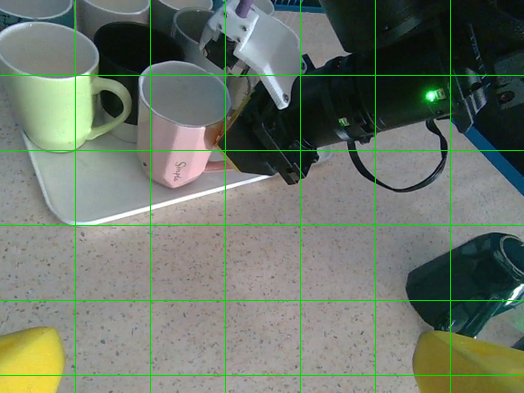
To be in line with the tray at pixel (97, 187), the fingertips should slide 5.8 inches left.
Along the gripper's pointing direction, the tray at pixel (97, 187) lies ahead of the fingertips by 10.8 inches.
